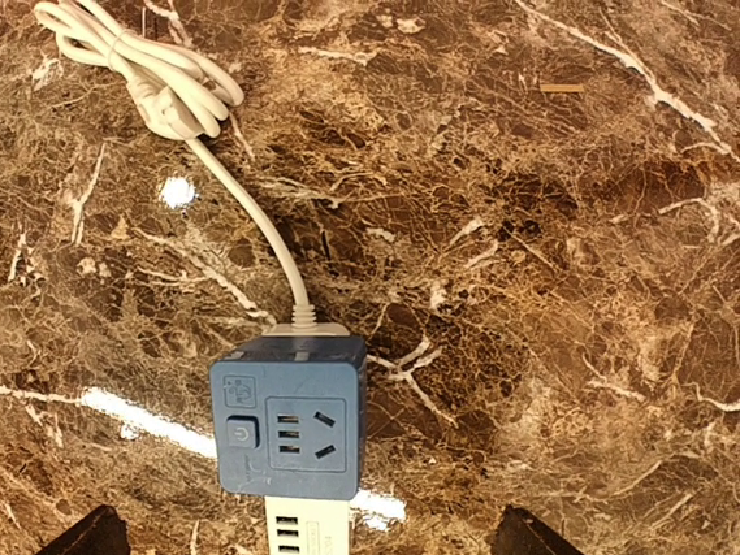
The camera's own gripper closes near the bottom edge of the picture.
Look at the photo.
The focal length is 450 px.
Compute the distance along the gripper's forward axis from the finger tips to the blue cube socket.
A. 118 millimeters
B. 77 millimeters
B. 77 millimeters
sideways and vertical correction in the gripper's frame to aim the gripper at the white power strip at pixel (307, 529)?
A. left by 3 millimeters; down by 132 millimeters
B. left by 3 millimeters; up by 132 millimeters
A. left by 3 millimeters; down by 132 millimeters
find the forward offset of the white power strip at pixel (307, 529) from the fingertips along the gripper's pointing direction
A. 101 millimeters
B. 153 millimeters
A. 101 millimeters
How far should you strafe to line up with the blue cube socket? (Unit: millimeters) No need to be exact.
left by 10 millimeters
